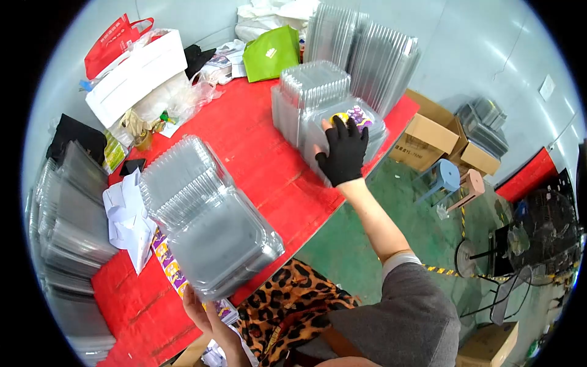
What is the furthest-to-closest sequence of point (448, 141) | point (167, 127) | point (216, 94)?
point (448, 141) → point (216, 94) → point (167, 127)

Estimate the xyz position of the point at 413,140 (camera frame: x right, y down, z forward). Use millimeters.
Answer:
(1017, -430, 1541)

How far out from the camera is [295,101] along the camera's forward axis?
449mm

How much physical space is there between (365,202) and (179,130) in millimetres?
763

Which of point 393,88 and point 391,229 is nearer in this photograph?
point 391,229

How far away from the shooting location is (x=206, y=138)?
61.9 centimetres

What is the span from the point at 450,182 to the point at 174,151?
1858 millimetres

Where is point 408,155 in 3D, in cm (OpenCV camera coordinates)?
(108.7, -31.8, 176.0)

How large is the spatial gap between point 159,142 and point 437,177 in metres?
1.959

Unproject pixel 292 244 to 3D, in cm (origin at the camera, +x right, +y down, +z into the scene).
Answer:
(-3.5, 15.3, 47.1)

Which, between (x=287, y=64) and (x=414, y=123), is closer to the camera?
(x=287, y=64)

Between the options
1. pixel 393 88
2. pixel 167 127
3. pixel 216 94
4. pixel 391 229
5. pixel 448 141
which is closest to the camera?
pixel 391 229

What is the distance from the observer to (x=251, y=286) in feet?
1.315

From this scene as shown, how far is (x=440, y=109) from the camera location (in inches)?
58.20

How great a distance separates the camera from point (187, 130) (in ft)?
2.113

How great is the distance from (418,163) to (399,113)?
133.0 centimetres

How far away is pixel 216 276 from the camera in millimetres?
267

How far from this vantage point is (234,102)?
71.9 centimetres

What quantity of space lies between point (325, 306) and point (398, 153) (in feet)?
5.760

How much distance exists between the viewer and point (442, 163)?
51.95 inches

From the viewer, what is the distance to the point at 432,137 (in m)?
1.418

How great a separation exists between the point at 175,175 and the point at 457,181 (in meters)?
1.921

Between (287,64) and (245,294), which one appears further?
(287,64)
